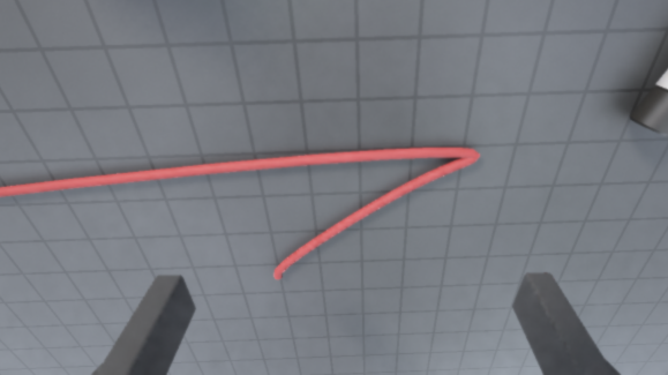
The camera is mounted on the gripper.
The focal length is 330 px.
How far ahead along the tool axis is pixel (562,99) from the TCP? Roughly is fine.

approx. 2 in

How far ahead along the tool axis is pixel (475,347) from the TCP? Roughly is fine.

approx. 2 in

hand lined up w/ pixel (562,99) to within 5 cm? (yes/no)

no

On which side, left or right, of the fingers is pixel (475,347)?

right

